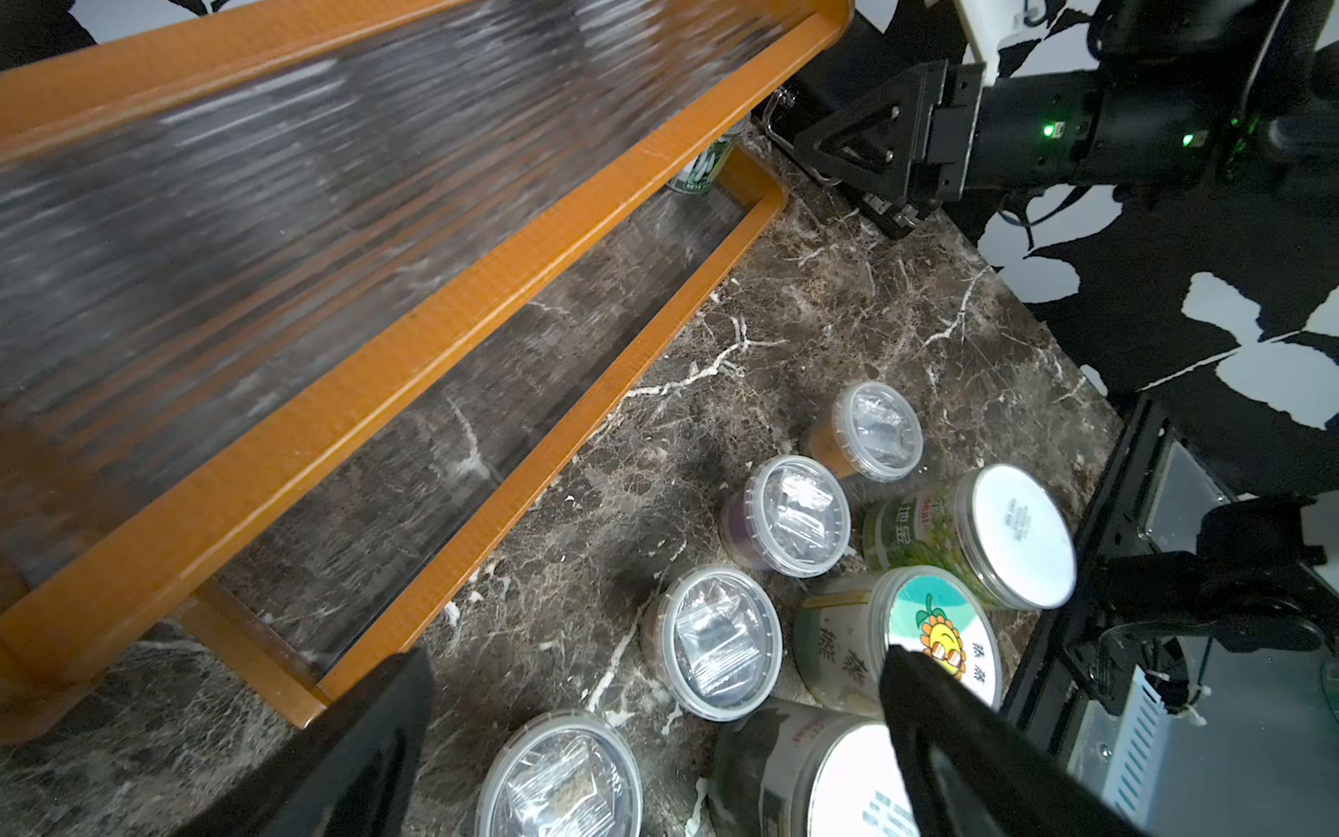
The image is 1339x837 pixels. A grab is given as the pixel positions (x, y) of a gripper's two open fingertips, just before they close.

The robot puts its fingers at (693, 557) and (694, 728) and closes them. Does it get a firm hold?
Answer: Yes

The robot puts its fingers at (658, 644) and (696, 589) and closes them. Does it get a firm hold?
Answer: No

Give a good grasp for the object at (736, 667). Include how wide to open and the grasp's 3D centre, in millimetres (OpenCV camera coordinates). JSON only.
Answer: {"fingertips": [[681, 734], [708, 555]], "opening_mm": 89, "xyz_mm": [22, 124, 269]}

